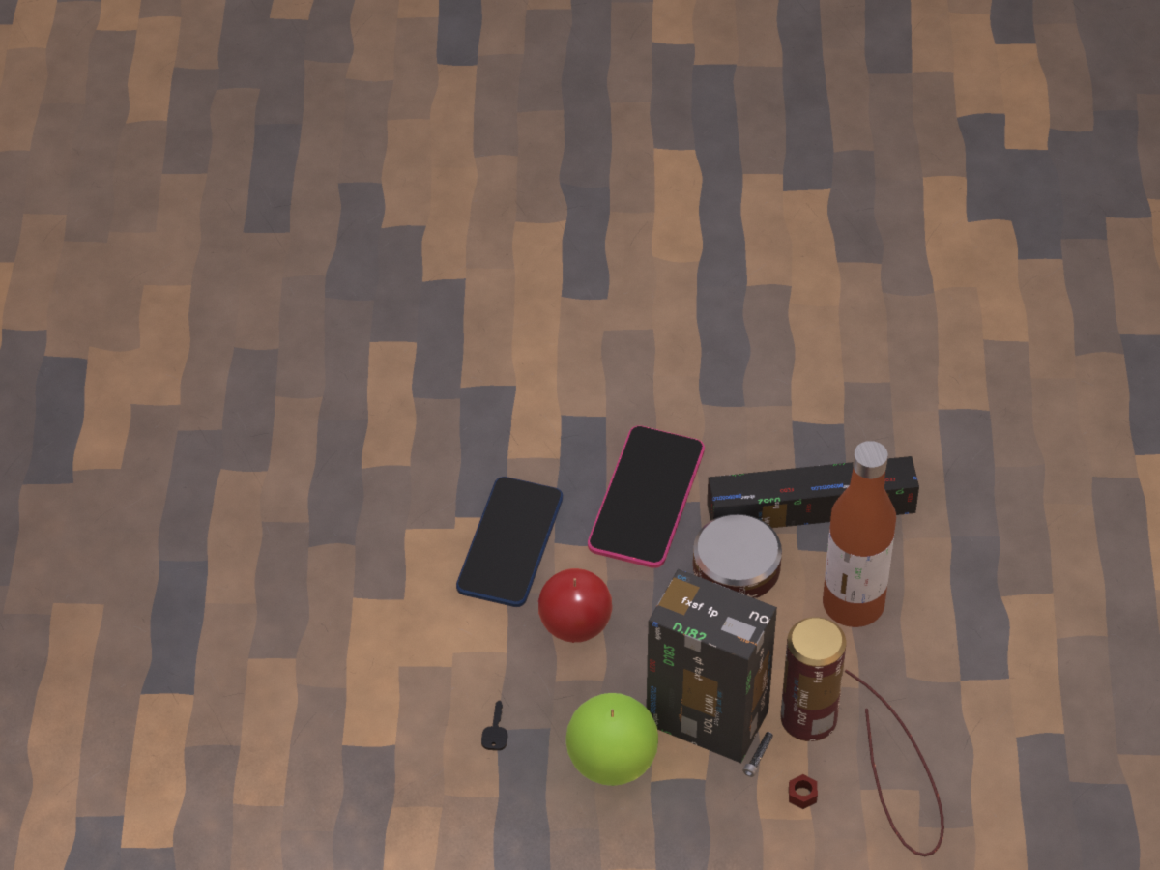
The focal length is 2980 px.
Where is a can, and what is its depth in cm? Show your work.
Location: (812, 679)
Endpoints: (784, 676), (841, 682)
Apparent size = sqrt((841 - 784)^2 + (682 - 676)^2) = 57 px
Real size: about 5.1 cm
Distance from the camera = focal length * real size / apparent size = 2980 * 5.1 / 57 = 266.6 cm
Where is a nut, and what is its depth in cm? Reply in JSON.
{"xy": [804, 784], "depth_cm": 272.3}
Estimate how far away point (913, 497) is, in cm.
289.9
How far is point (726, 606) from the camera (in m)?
2.645
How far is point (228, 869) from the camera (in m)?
2.679
